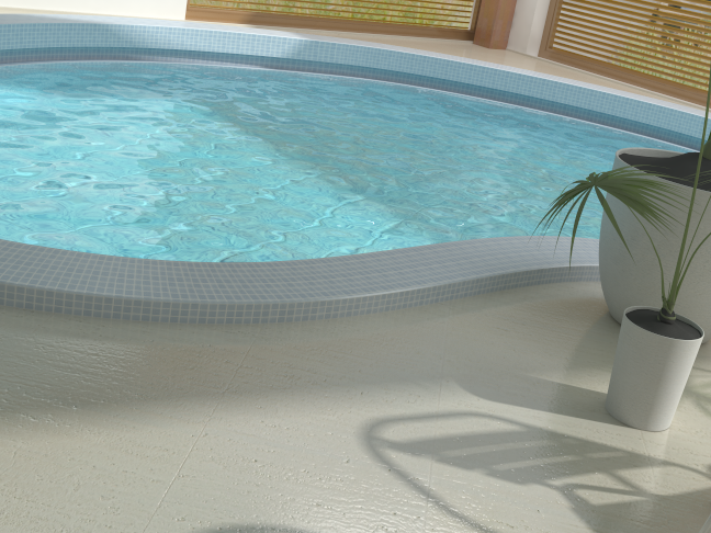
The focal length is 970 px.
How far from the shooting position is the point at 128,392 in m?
2.75

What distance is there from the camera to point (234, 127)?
6910 millimetres

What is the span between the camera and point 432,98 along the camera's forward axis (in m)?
9.38

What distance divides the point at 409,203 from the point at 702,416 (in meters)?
2.90

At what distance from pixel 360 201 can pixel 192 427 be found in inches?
128

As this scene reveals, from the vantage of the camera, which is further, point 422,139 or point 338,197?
point 422,139

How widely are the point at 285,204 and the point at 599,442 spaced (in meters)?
2.87

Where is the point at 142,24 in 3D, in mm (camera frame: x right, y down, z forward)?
(-1877, -2127, 8451)

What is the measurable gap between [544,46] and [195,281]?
928 centimetres

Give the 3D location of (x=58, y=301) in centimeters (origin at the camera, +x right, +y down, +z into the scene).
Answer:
(-95, 11, 311)

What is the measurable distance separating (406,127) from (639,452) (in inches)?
207

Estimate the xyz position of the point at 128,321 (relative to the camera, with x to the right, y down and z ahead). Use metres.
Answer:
(-0.73, 0.18, 3.16)

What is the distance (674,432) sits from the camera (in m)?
3.08

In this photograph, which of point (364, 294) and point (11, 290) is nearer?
point (11, 290)

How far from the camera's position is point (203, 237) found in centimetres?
473

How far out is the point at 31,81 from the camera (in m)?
7.18

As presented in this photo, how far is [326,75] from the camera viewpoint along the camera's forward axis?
956 centimetres

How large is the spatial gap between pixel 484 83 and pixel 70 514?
8122 mm

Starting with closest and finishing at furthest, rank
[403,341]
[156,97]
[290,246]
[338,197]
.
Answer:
[403,341], [290,246], [338,197], [156,97]

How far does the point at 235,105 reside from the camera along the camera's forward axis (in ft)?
24.9

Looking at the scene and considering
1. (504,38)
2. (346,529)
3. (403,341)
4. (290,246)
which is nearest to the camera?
(346,529)

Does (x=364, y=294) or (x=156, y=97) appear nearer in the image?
(x=364, y=294)

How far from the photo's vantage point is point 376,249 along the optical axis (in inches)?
197
